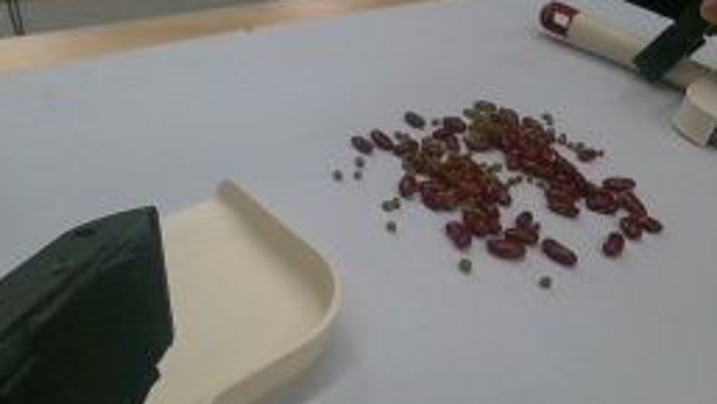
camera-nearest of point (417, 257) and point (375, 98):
point (417, 257)
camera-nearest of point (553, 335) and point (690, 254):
point (553, 335)
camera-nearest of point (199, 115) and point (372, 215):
point (372, 215)
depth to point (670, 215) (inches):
12
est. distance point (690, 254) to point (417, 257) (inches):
5
